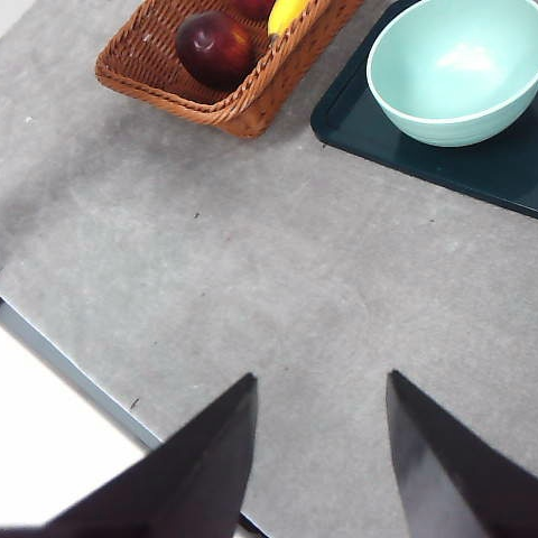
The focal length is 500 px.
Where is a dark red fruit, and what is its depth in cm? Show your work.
Pixel: (214, 47)
Endpoints: (191, 72), (239, 24)
Span in pixels = √((239 - 191)² + (72 - 24)²) = 68 px
Actual span ≈ 5.8 cm
Distance = focal length · actual span / span in pixels = 500 · 5.8 / 68 = 42.6 cm
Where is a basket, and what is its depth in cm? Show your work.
Pixel: (139, 66)
Endpoints: (95, 68), (307, 68)
Span in pixels = 307 - 95 = 212 px
Actual span ≈ 19.3 cm
Distance = focal length · actual span / span in pixels = 500 · 19.3 / 212 = 45.5 cm
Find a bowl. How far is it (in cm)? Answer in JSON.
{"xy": [458, 66], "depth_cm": 38.8}
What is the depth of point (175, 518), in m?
0.072
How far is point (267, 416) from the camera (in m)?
0.327
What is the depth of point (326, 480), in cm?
29.8
